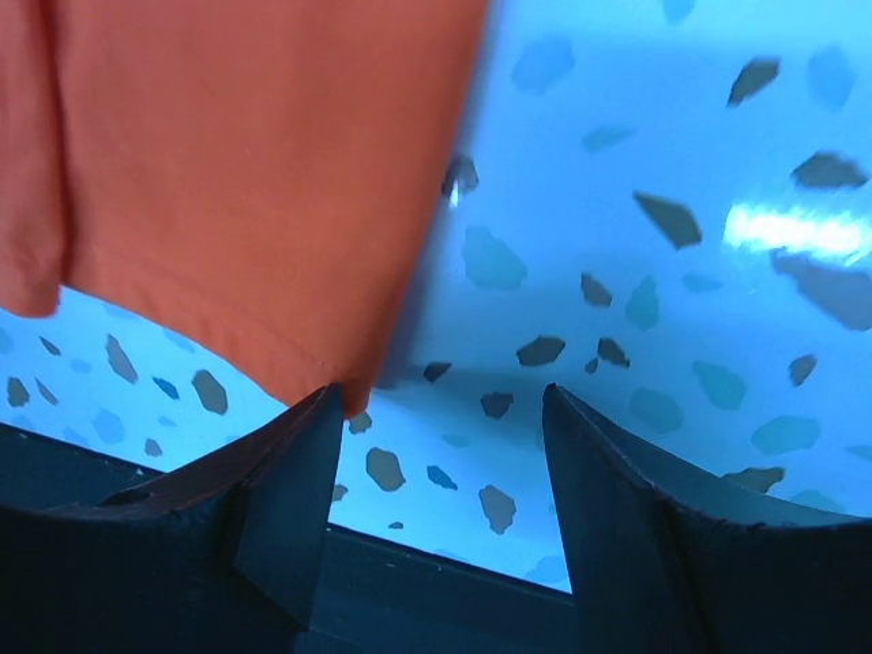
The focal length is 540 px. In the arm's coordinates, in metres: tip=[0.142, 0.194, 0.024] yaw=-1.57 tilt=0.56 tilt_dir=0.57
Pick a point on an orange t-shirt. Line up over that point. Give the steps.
Orange t-shirt: pixel (222, 166)
Where the gripper would land: (455, 379)
Gap right in the picture ≈ -0.064 m
Gap up in the picture ≈ 0.060 m
Picture right, in the arm's axes = (cos(yaw), sin(yaw)) = (cos(-1.57), sin(-1.57)) = (0.001, -1.000)
Picture up, in the arm's axes = (-sin(yaw), cos(yaw)) = (1.000, 0.001)
Move = gap right × picture right + gap up × picture up = -0.064 × (0.001, -1.000) + 0.060 × (1.000, 0.001) = (0.060, 0.064) m
New position = tip + move = (0.142, 0.194) + (0.060, 0.064) = (0.202, 0.258) m
Distance to move = √(0.060² + 0.064²) = 0.088 m
Lined up already (within 0.02 m)? 0.088 ≥ 0.02, so no
